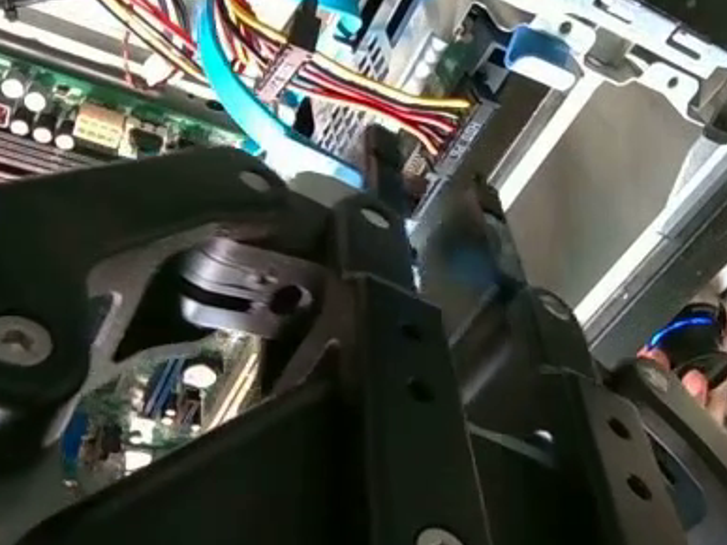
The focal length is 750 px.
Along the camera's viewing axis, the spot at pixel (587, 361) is 11.5 centimeters out.
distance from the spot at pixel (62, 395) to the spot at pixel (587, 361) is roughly 7.8 centimeters
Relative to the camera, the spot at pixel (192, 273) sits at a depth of 10.3 centimeters.
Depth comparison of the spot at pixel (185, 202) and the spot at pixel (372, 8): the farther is the spot at pixel (372, 8).
